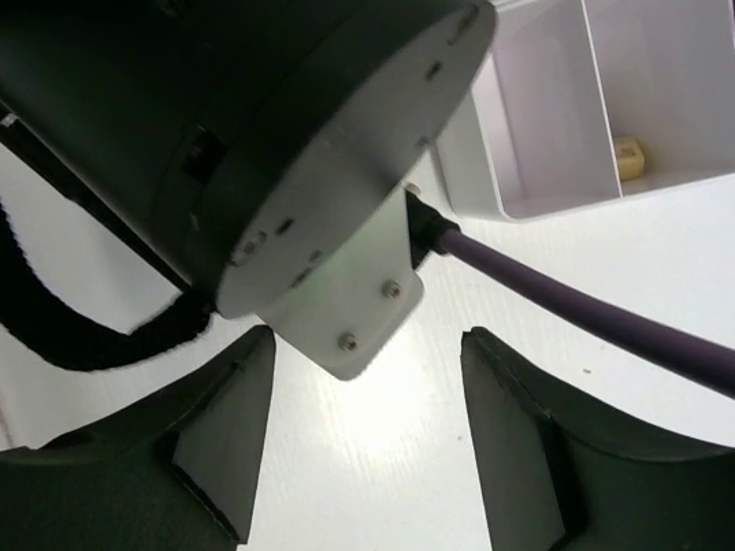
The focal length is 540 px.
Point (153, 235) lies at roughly 7.3cm from the camera.
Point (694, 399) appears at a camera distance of 35.8cm.
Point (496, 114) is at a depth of 30.8cm.
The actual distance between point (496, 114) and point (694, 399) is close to 23.5cm.
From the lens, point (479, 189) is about 26.3cm away.
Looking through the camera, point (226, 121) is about 6.4cm away.
